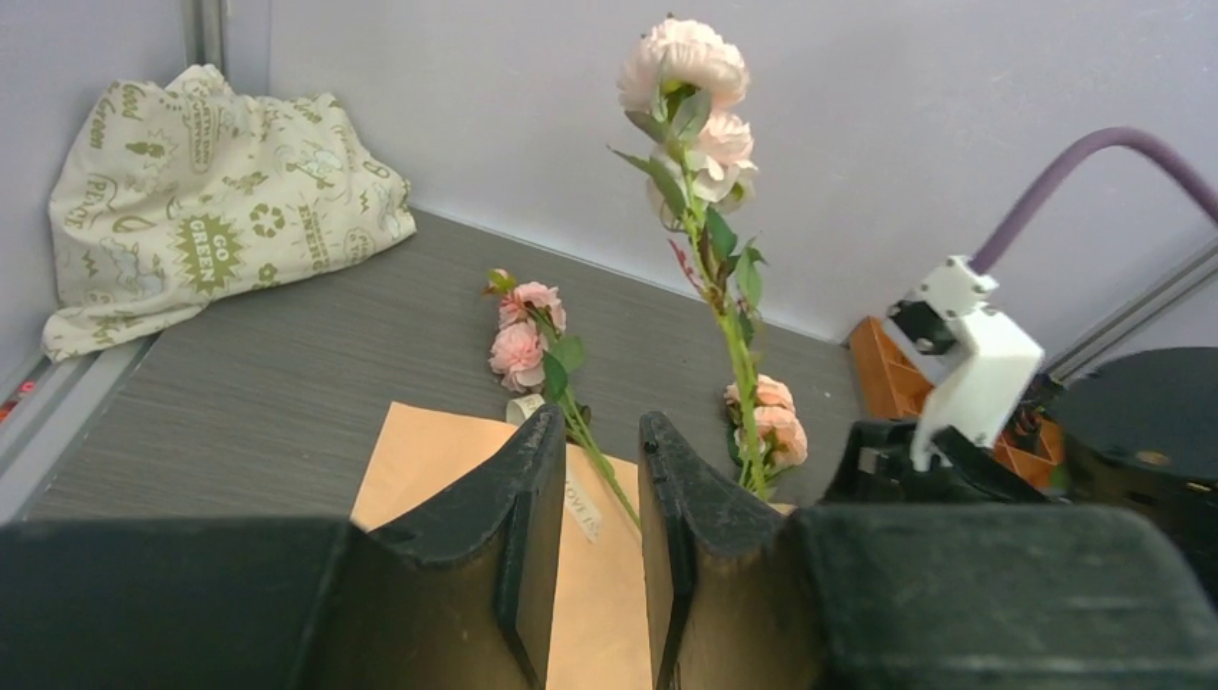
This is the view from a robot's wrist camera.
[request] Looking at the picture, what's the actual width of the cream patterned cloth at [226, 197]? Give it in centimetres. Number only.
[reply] 16.7
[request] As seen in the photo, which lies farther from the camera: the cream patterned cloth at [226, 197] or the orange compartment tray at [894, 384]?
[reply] orange compartment tray
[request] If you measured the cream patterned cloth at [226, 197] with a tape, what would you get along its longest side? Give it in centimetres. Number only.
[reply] 27.6
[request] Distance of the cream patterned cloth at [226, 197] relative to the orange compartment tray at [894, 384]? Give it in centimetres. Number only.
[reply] 76.9
